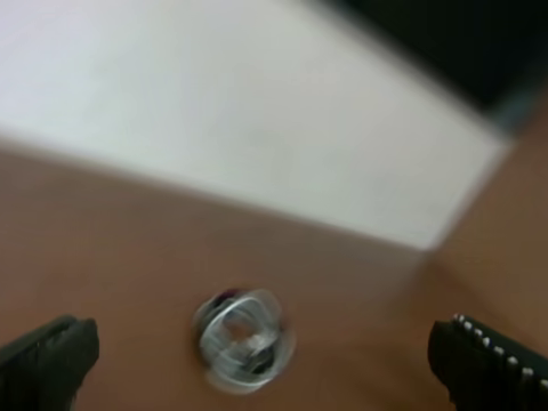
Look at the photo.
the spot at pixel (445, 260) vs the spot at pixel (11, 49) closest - The spot at pixel (11, 49).
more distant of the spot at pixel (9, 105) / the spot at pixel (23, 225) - The spot at pixel (9, 105).
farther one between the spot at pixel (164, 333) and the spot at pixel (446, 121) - The spot at pixel (446, 121).
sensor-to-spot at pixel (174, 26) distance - 0.525 meters.
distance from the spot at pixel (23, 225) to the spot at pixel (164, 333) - 0.197 meters.
